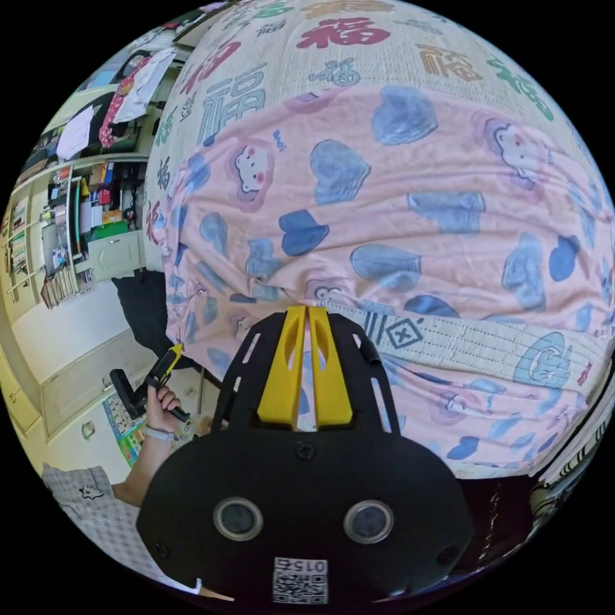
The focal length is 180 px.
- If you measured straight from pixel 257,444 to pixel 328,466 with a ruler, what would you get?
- 2.2 centimetres
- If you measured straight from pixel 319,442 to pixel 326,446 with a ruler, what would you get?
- 0.2 centimetres
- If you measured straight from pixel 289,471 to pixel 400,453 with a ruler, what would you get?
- 3.4 centimetres
